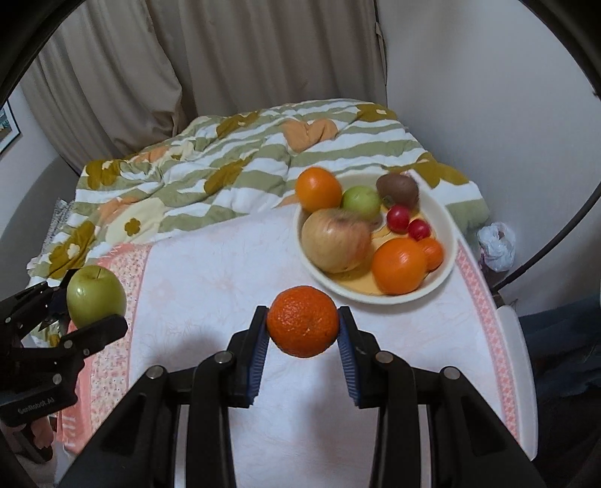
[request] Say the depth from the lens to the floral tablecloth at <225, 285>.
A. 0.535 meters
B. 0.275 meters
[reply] B.
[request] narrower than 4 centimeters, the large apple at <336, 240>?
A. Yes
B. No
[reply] B.
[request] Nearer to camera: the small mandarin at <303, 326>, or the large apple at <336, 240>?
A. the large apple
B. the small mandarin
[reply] B.
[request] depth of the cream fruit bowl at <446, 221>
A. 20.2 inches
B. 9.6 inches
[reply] B.
